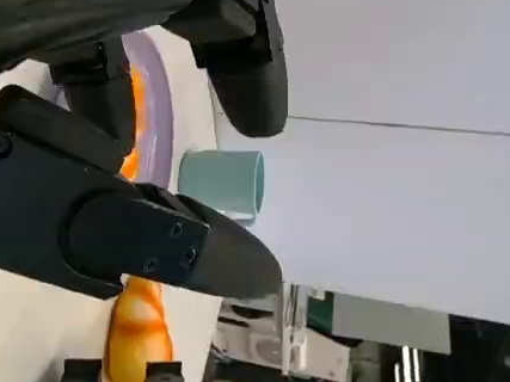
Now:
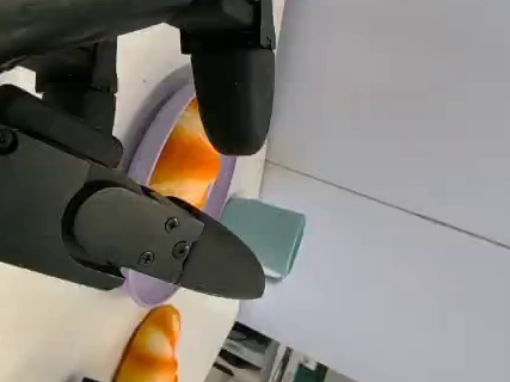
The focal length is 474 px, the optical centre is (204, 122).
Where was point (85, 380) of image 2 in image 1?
[67, 361]
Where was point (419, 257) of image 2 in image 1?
[381, 163]
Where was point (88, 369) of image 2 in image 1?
[70, 349]
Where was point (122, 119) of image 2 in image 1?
hidden
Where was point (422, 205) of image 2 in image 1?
[370, 114]
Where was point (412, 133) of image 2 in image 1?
[344, 45]
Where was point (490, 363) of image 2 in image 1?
[467, 244]
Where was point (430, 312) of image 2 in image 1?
[403, 212]
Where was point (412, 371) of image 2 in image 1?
[402, 272]
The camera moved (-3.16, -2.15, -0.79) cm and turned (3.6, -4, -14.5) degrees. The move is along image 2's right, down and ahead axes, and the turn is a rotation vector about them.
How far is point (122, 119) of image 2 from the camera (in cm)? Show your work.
Same point in image 1: hidden, so can't triangulate
Estimated depth ≈ 30.6 cm
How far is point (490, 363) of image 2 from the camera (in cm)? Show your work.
Same point in image 1: (467, 244)
Lens distortion: too large to triangulate
Estimated depth ≈ 65.0 cm
